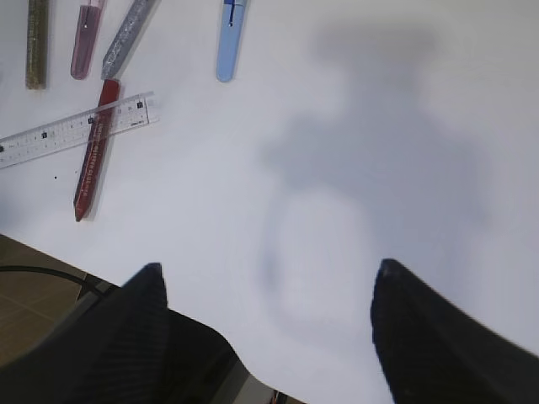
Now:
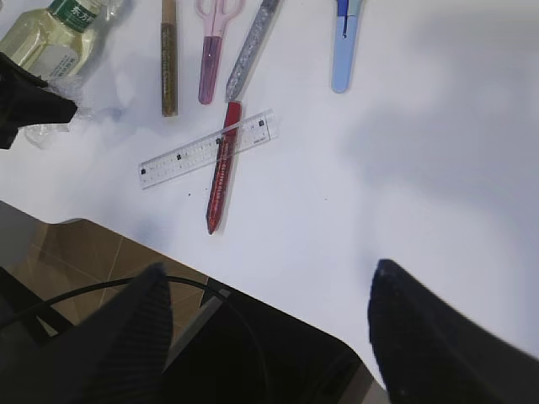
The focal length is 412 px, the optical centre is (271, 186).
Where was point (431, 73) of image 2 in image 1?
[309, 72]
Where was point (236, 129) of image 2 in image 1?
[112, 109]
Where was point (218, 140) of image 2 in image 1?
[91, 120]
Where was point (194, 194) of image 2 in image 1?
[61, 176]
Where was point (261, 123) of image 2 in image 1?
[139, 105]
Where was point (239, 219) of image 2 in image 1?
[112, 205]
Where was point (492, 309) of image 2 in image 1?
[350, 294]
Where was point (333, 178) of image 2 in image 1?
[214, 166]
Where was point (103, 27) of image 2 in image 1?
out of view
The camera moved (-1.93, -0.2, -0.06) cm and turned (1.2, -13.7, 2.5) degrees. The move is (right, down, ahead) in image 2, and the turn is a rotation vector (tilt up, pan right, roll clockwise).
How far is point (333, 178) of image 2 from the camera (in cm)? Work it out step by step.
Same point in image 1: (214, 166)
Lens distortion: small
Corrected for the turn = (214, 166) rotated by (-1.2, 13.7, -2.5) degrees = (312, 175)
Disparity in x = 312 − 333 = -21 px
Pixels from centre = 312 − 271 = 41 px
Depth = (focal length × move right − pixels from centre × move ahead) / disparity = (412 × (-1.93) − 41 × (-0.06)) / (-21) = (-795.16 − (-2.46)) / (-21) = -792.7 / (-21) = 37.7 cm
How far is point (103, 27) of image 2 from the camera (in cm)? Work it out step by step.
Same point in image 1: out of view, so can't triangulate
Depth by eye ≈ 48.5 cm
